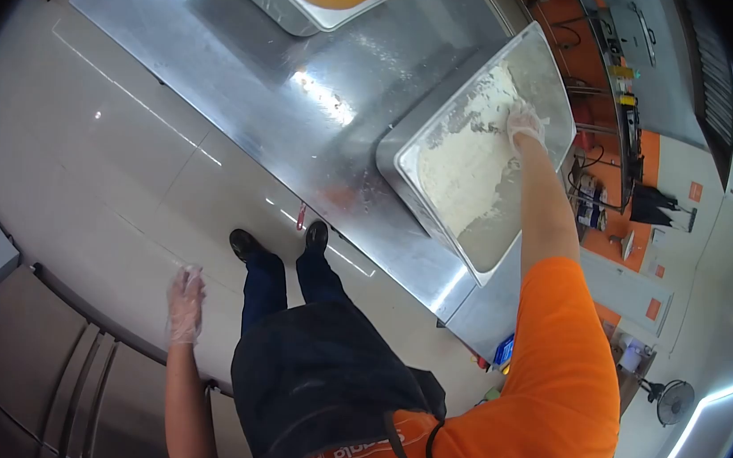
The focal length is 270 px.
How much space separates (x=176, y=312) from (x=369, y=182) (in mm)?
428

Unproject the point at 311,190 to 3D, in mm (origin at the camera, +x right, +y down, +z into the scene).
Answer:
(-90, -63, 439)

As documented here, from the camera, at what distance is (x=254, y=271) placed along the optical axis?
1.08 meters

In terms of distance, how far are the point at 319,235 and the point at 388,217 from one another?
2.710 feet

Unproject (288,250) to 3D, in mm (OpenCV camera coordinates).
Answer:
(-372, 101, 1258)

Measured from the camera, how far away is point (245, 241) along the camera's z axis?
1.16 meters

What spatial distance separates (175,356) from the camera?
35.2cm

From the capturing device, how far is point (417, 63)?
1.488 ft

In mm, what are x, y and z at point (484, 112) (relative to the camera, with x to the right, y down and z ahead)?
(278, -279, 561)

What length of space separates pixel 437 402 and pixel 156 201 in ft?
4.06

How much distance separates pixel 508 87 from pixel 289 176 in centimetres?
59.6

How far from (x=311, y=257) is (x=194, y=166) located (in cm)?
69.7

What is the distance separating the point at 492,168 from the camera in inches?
23.58

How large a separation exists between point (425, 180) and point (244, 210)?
3.340 ft

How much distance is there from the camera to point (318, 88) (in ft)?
1.29

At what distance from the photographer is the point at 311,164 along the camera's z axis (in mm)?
427

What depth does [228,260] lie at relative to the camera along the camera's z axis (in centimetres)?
120.4

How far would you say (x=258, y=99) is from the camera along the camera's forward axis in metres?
0.36
